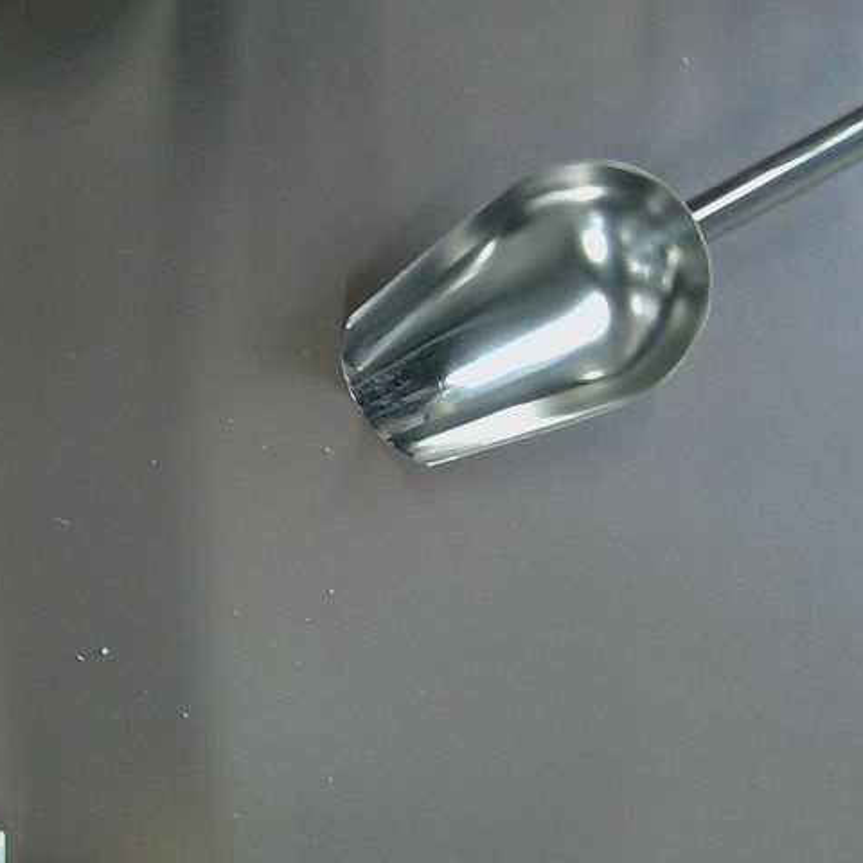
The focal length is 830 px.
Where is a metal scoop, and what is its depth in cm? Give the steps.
Position in the image: (561, 297)
Opposite edges: (582, 162), (696, 334)
Apparent size = sqrt((696 - 582)**2 + (334 - 162)**2) = 206 px
Real size ~ 7.9 cm
Distance from the camera = focal length * real size / apparent size = 830 * 7.9 / 206 = 31.8 cm
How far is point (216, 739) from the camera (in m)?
0.371
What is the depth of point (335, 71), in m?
0.348
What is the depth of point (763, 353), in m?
0.367
